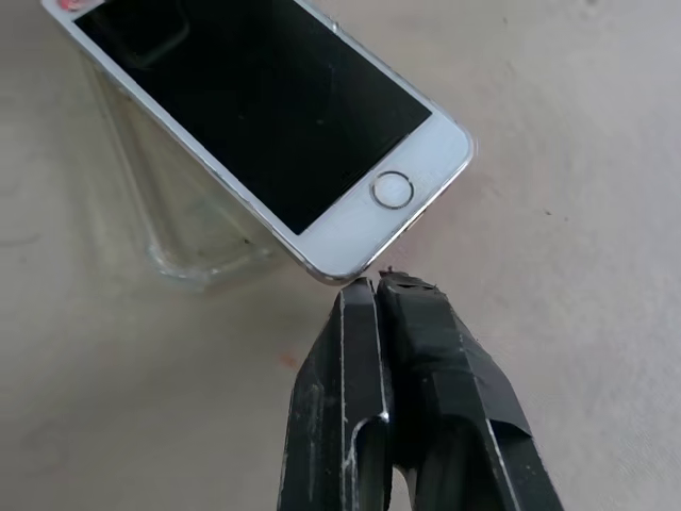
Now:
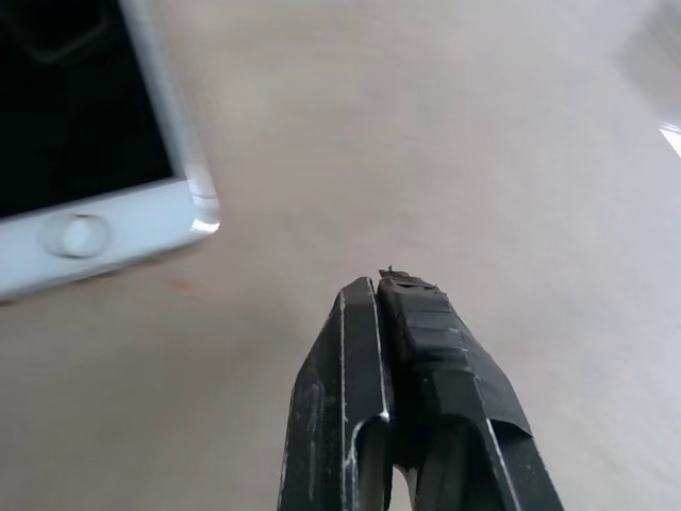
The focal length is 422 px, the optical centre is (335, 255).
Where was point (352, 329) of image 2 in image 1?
on the gripper
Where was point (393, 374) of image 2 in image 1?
on the gripper
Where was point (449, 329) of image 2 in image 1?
on the gripper
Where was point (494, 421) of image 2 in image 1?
on the gripper
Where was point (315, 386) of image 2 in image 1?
on the gripper
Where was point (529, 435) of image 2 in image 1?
on the gripper
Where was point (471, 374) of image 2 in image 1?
on the gripper
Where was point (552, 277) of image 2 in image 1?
out of view
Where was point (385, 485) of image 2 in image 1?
on the gripper
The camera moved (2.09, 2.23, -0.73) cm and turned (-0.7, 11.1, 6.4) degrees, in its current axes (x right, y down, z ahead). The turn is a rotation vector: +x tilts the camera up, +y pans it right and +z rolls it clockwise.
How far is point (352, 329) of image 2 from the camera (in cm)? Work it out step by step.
Same point in image 1: it moves with the camera, so can't triangulate
Depth ≈ 7.0 cm
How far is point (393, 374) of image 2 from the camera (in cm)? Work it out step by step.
Same point in image 1: it moves with the camera, so can't triangulate
Depth ≈ 6.5 cm
